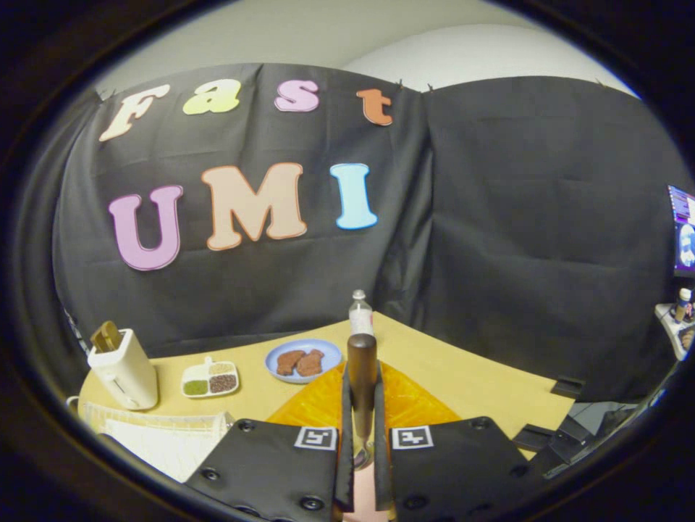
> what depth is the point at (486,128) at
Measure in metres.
0.784 metres
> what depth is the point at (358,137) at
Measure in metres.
0.954 metres
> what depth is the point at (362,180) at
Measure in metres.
0.981 metres
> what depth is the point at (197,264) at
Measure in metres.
0.732 metres
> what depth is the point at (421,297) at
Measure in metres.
1.172 metres
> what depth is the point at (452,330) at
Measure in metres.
1.055 metres
